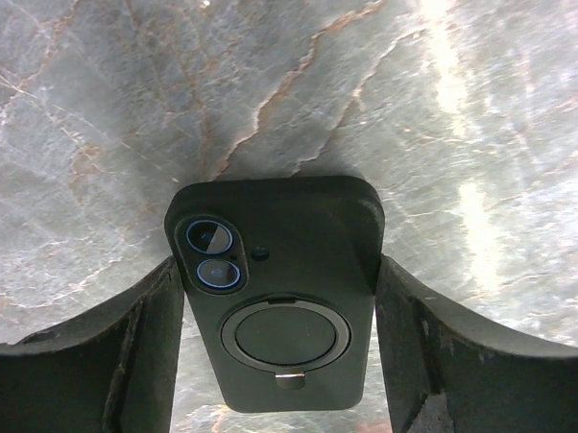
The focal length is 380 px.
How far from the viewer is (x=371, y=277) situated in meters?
0.139

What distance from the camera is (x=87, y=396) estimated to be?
6.4 cm

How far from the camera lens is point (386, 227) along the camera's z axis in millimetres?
147

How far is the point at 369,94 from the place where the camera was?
11.5 centimetres

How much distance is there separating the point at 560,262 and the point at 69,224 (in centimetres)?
20.4

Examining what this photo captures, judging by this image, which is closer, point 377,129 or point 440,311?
point 440,311

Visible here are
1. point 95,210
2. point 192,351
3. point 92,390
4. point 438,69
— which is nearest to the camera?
point 92,390

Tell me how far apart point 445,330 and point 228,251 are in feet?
0.250

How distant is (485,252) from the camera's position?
15.8cm

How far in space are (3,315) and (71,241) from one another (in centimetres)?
6.3

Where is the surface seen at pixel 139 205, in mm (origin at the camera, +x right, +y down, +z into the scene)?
(-54, -4, 136)

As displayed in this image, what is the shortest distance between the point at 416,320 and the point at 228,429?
0.686 ft

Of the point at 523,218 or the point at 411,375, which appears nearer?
the point at 411,375

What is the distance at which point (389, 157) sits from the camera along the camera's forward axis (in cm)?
12.9

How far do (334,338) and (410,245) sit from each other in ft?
0.169

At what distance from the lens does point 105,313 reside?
0.088 m

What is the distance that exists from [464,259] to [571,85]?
0.246 feet

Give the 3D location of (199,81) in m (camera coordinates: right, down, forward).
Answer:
(-0.026, -0.040, 0.110)

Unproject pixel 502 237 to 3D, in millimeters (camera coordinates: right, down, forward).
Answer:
(88, 9, 153)

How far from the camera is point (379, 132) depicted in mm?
123

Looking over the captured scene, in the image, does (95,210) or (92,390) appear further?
(95,210)

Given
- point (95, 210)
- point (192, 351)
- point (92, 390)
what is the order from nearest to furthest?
point (92, 390)
point (95, 210)
point (192, 351)

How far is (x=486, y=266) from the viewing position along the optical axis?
0.163m
